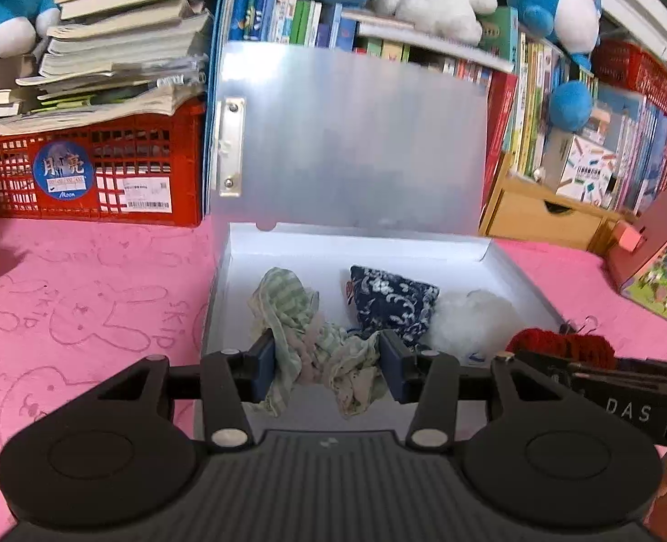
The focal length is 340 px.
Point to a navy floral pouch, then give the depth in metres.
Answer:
(389, 302), 0.253 metres

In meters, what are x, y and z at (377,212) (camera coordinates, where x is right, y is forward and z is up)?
(0.049, 0.377, 0.066)

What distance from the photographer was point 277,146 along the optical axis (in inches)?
12.68

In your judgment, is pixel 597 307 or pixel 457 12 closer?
pixel 457 12

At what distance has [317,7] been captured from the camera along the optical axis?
0.285 metres

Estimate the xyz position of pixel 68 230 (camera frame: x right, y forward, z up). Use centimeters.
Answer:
(-32.0, 31.6, 4.6)

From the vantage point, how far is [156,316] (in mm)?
244

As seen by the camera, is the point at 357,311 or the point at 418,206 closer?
the point at 357,311

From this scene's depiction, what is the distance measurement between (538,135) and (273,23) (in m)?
0.416

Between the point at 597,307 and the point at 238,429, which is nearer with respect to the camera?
the point at 238,429

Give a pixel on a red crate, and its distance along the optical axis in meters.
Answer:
(90, 173), 0.314 meters

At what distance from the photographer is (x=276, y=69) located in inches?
11.62

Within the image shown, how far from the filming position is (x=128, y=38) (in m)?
0.237

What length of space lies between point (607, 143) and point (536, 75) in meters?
0.173

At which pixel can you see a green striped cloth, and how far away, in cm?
[303, 336], 14.9 cm

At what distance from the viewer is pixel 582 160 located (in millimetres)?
394

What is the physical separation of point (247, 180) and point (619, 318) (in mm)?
504

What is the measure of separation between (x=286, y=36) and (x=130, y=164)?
221 millimetres

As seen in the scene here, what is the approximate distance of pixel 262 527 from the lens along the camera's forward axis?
39mm

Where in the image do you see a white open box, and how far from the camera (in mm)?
(444, 250), 367 mm

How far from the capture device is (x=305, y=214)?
0.353 meters
